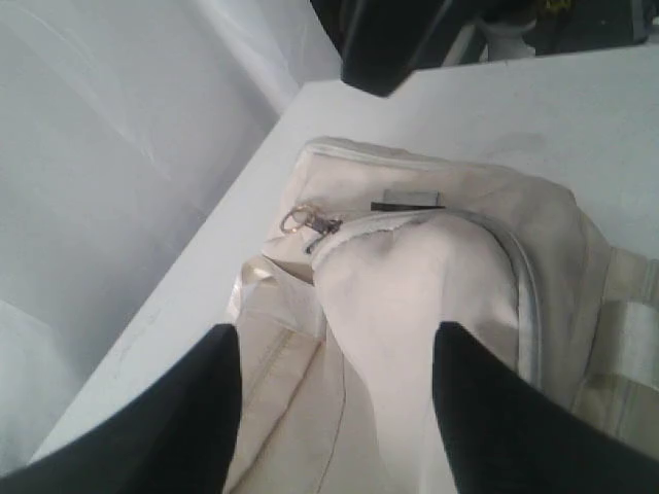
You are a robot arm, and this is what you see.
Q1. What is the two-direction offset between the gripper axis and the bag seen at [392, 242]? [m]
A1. 0.035 m right, 0.038 m down

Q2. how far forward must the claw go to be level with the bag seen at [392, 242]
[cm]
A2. 16.3 cm

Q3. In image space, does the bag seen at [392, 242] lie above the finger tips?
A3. yes

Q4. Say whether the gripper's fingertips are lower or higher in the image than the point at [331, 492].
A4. higher

